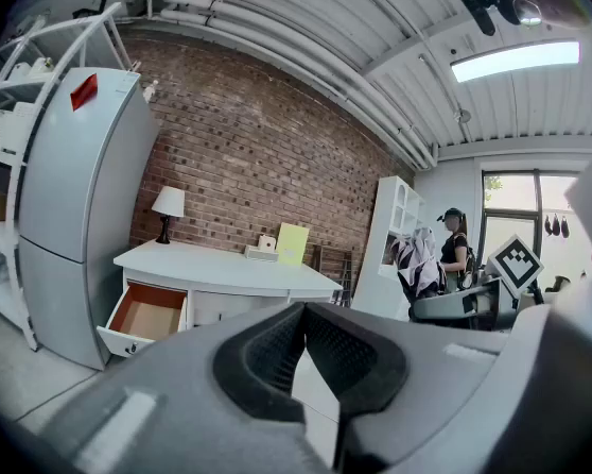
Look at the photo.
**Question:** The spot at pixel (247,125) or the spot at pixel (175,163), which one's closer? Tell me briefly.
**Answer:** The nearer one is the spot at pixel (175,163).

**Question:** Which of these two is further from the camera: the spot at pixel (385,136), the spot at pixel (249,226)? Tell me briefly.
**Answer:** The spot at pixel (385,136) is farther.

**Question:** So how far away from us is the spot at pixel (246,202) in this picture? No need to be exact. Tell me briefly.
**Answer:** It's roughly 4 ft from the lens.

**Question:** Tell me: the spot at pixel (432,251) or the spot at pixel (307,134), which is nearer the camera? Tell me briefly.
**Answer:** It's the spot at pixel (432,251).

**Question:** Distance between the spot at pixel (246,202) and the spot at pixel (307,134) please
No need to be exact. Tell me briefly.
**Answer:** About 3 ft apart.

